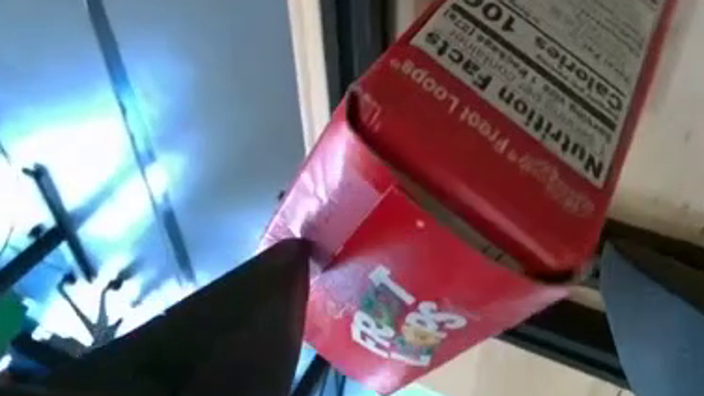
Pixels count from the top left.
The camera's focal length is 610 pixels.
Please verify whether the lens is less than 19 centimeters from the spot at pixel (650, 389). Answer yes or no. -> Yes
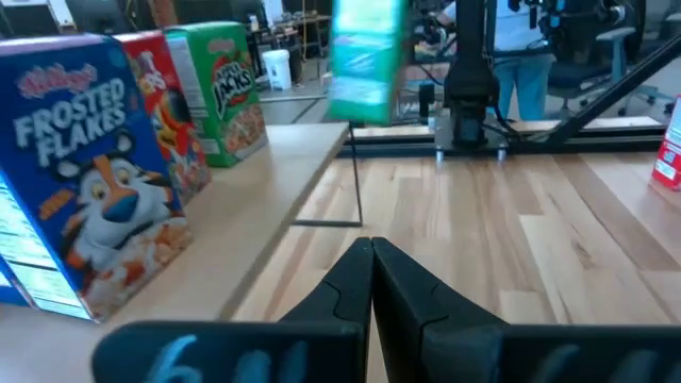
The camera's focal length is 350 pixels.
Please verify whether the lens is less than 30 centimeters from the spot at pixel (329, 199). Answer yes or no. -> No
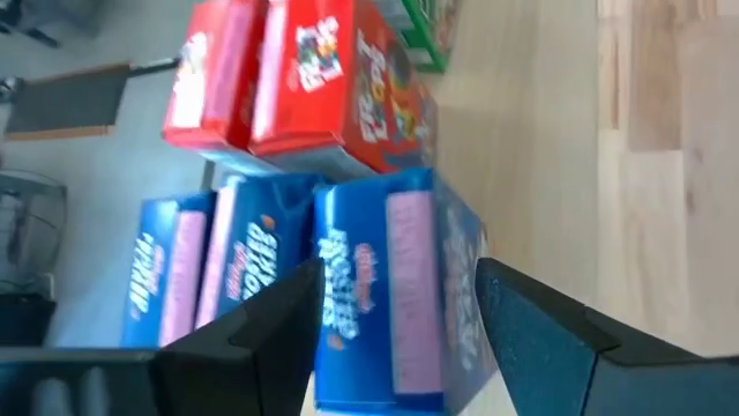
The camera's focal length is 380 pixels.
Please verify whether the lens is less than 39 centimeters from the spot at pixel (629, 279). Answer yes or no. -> Yes
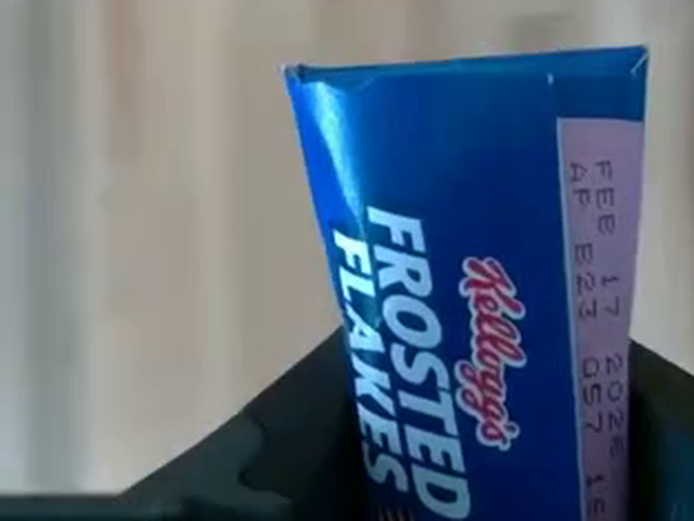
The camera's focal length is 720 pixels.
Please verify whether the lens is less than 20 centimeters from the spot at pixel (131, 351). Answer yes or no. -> No
